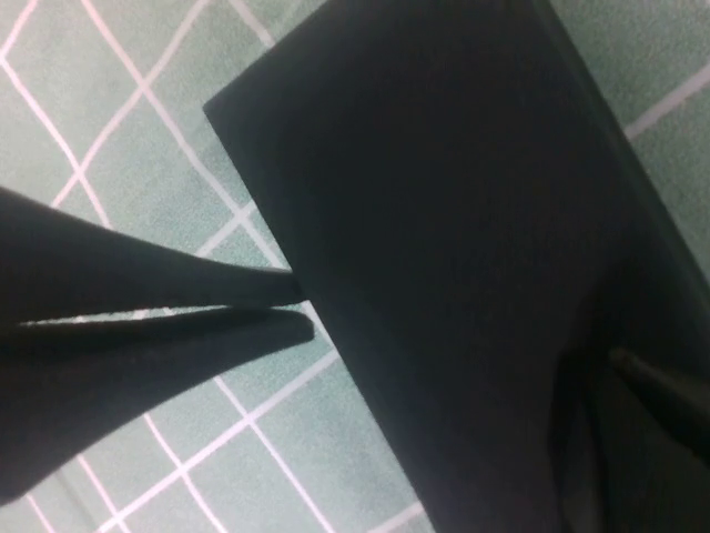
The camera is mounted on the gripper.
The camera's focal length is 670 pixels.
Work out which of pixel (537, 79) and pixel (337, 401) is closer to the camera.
Pixel (537, 79).
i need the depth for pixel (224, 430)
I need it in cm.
21.5 cm.
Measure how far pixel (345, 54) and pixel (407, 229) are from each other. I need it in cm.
3.6 cm.
